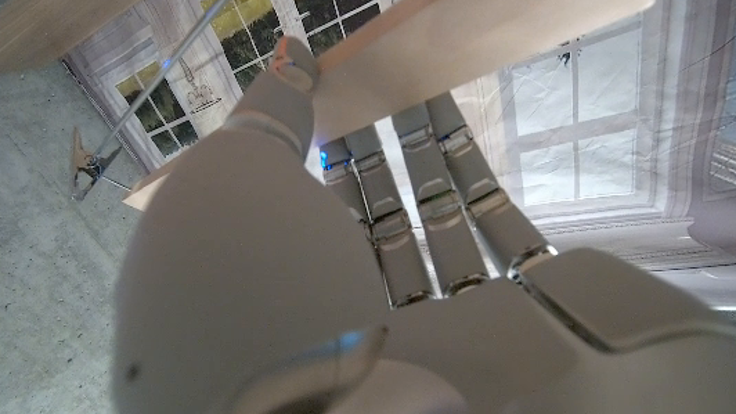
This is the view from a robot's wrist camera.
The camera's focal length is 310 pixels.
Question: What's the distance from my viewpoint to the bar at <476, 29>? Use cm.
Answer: approx. 9.9 cm

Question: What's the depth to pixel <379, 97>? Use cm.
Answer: approx. 12.0 cm

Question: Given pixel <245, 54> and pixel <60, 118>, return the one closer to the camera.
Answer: pixel <245, 54>

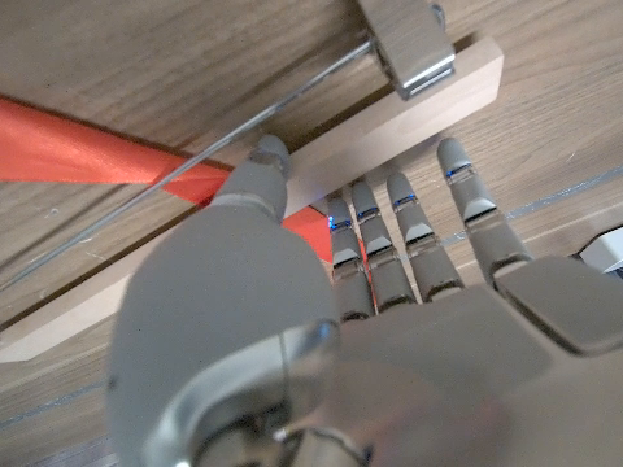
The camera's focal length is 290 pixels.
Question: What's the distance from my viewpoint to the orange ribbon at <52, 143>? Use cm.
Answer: approx. 11.9 cm

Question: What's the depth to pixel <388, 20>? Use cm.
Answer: approx. 9.2 cm

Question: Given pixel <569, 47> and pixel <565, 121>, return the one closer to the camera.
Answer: pixel <569, 47>

